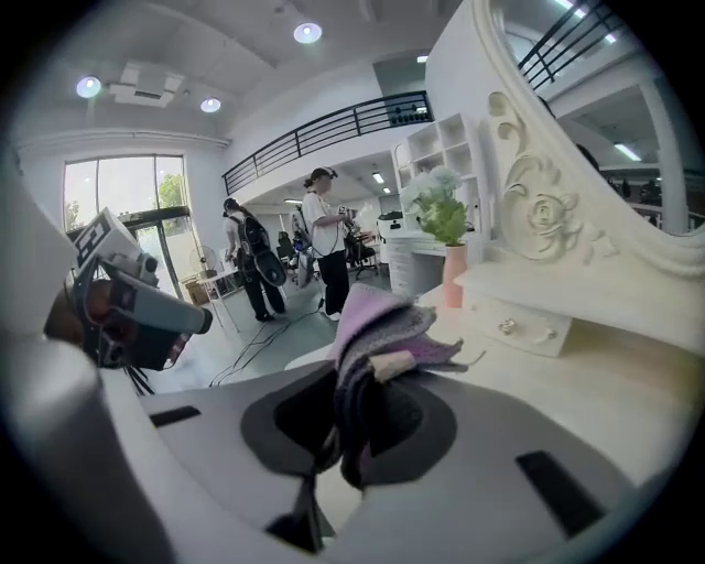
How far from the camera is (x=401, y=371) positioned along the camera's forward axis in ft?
0.229

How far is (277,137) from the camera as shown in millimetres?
3176

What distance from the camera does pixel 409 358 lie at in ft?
0.229

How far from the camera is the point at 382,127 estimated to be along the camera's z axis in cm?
273.6

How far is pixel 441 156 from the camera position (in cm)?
136.6

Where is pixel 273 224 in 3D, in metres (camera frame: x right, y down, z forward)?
(-2.525, -1.779, 4.993)

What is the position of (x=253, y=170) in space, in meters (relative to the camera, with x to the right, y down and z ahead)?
(-2.643, -2.952, 3.668)

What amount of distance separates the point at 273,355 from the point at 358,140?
3.959m

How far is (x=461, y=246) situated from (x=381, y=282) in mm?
2360

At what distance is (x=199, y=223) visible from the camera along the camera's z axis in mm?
3499

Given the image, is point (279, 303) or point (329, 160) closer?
point (279, 303)

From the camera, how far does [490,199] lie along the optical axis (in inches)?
47.50

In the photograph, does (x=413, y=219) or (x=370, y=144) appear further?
(x=370, y=144)

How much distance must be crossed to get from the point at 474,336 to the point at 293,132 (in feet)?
15.793

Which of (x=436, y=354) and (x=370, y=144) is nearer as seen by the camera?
(x=436, y=354)

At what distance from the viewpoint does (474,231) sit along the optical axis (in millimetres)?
1341

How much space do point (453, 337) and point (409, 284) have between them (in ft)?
5.463
